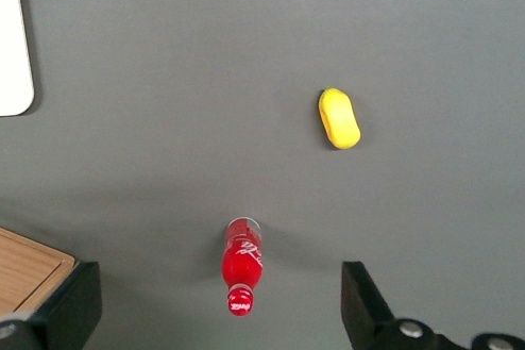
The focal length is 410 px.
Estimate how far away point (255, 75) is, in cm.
58.4
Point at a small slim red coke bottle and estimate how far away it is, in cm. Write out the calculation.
Pixel: (242, 264)
Endpoints: (222, 266), (261, 266)
Span in pixels = 261 - 222 = 39 px
True span ≈ 4.9 cm
Distance = focal length × true span / span in pixels = 410 × 4.9 / 39 = 51.5 cm
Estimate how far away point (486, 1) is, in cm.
56.5
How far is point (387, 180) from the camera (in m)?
0.61
